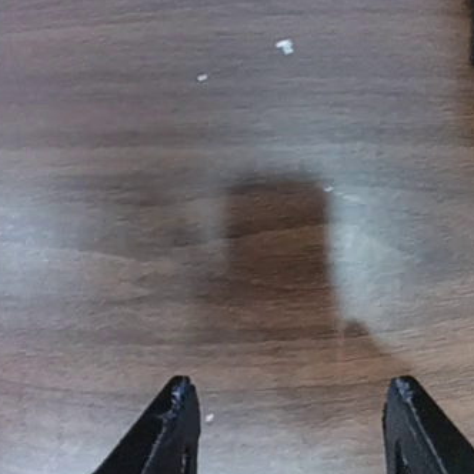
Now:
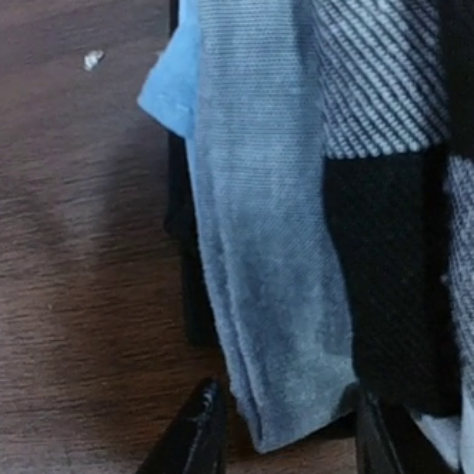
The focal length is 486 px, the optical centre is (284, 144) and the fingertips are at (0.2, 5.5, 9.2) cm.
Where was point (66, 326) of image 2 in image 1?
[397, 44]
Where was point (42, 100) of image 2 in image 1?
out of view
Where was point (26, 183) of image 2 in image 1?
out of view
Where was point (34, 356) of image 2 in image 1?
[373, 58]
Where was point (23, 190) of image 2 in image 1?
out of view
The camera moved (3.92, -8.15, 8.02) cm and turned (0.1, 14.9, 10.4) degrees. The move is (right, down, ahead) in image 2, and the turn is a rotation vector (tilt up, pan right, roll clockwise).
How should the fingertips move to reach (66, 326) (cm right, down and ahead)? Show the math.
Same point in image 1: (397, 44)
Lens distortion: too large to triangulate
Estimated depth ≈ 9.8 cm
Right of the camera ≈ -5.0 cm
Down from the camera ≈ 4.2 cm
Offset = (right, down, depth) − fingertips = (-5.0, 4.2, 9.8) − (0.2, 5.5, 9.2) = (-5.2, -1.3, 0.6) cm
Between the fingers? no
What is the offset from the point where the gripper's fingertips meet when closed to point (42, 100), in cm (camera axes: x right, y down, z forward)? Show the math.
Same point in image 1: out of view, so can't triangulate
Estimated depth ≈ 10.7 cm
Right of the camera ≈ -5.8 cm
Down from the camera ≈ -1.1 cm
Offset = (right, down, depth) − fingertips = (-5.8, -1.1, 10.7) − (0.2, 5.5, 9.2) = (-6.0, -6.6, 1.5) cm
Between the fingers? no
